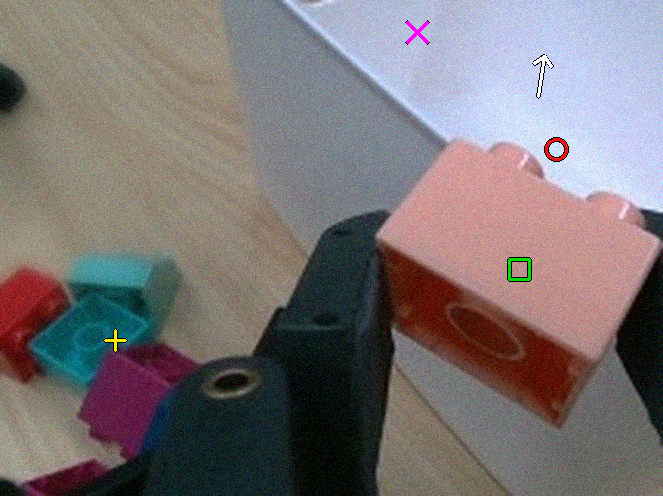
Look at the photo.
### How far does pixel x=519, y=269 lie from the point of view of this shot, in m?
Close to 0.082 m.

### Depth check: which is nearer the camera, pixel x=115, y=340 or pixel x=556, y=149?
Pixel x=115, y=340 is the nearer one.

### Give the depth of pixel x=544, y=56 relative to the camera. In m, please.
It's roughly 0.352 m from the lens.

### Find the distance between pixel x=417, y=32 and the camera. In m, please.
I'd say 0.366 m.

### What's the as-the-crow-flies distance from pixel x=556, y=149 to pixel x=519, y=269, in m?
My estimate is 0.310 m.

